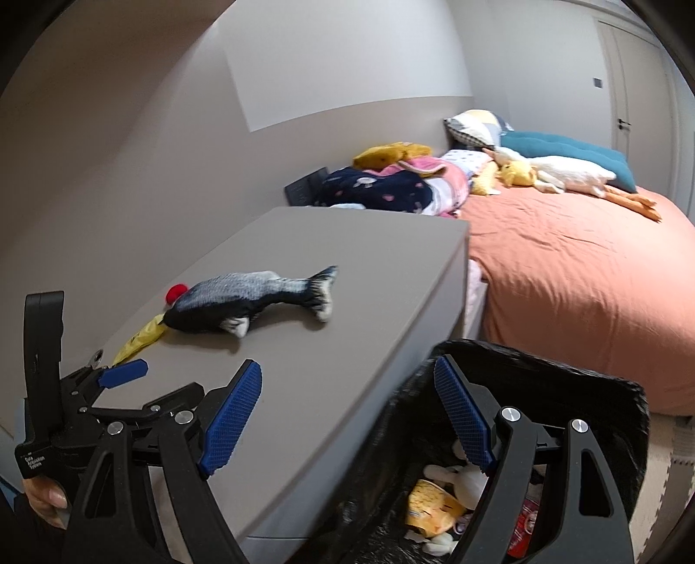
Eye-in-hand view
**Question:** Which is further into the scene, the black-lined bin at pixel 564,372 or the yellow packet at pixel 431,508?
**Answer:** yellow packet

**Question:** What's the as-the-crow-flies distance from the yellow packet at pixel 431,508 to the black-lined bin at pixel 564,372 (cm)? Roughly is fine.
**Answer:** 28

**Question:** Depth of the spot at 443,141 from the viewer (cm)? Roughly is fine.
**Answer:** 147

**Question:** Please identify which of the spot at 246,175 and the spot at 535,143 is nearest the camera.
**Answer:** spot at 246,175

**Question:** In the actual world, the spot at 475,84 is how far from the spot at 535,143 (cm)? Roughly is fine.
**Answer:** 130

**Question:** Is the spot at 486,148 in excess of 100 centimetres from the lens? (Y/N)
**Answer:** Y

**Question:** Which has the lower depth value, the spot at 461,204 or the spot at 563,319?
**Answer:** spot at 563,319

